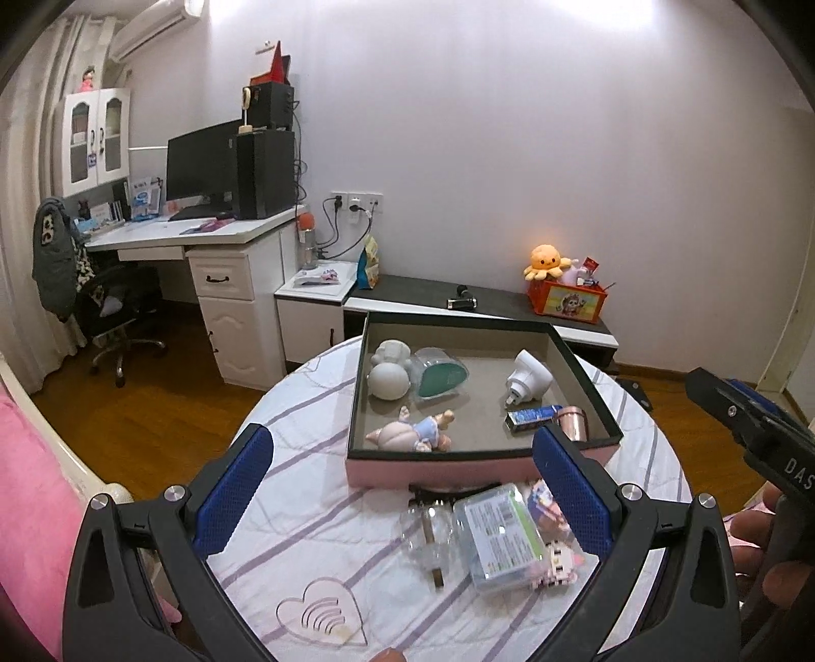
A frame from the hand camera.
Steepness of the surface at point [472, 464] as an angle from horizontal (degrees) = 85
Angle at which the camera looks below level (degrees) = 32
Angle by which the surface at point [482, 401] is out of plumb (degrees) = 88
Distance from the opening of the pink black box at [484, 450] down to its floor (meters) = 0.051
